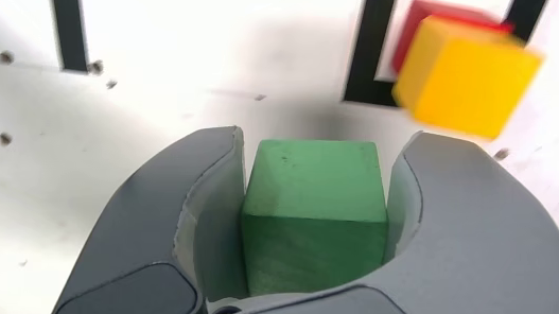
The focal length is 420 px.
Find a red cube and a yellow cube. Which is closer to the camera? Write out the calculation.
Red cube: pixel (422, 9), depth ≈ 22.0 cm
Yellow cube: pixel (465, 75), depth ≈ 17.2 cm
Compare the depths: 17.2 < 22.0
Closer: yellow cube
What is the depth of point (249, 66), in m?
0.264
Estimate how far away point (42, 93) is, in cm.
29.3
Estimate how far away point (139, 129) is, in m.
0.299
